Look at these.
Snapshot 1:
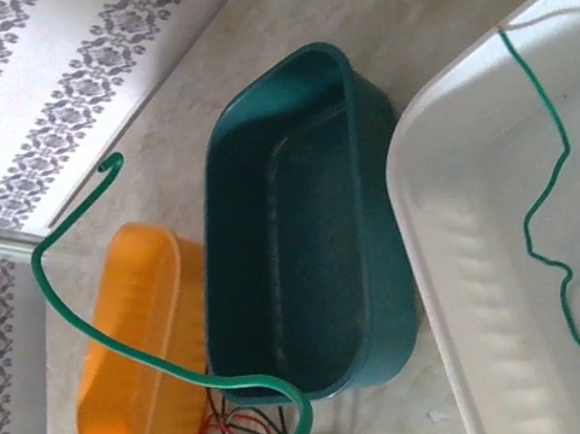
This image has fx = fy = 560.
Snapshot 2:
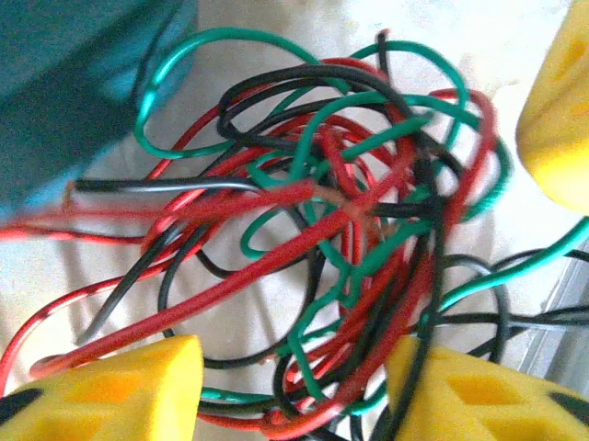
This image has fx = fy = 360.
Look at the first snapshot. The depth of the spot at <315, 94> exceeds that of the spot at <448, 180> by 4.0 in.
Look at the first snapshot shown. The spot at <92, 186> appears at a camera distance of 33.5 in.
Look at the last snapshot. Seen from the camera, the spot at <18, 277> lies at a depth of 4.9 in.
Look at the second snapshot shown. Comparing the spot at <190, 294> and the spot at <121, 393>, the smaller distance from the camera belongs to the spot at <121, 393>.
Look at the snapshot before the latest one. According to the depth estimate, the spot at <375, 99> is 15.0 in from the camera.
